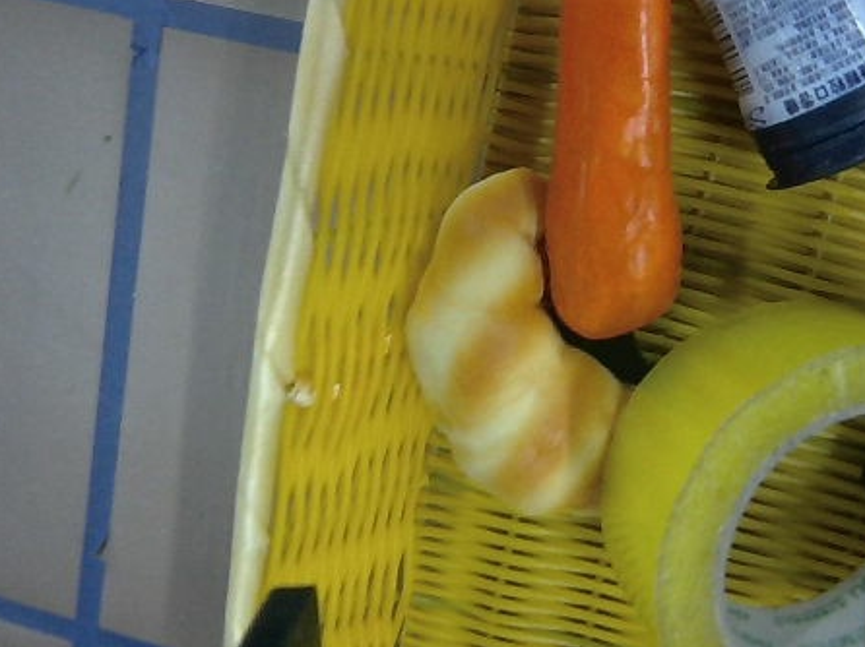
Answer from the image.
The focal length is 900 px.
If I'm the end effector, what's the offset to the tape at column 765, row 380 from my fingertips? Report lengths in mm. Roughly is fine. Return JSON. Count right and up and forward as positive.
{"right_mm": 44, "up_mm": 28, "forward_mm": 51}
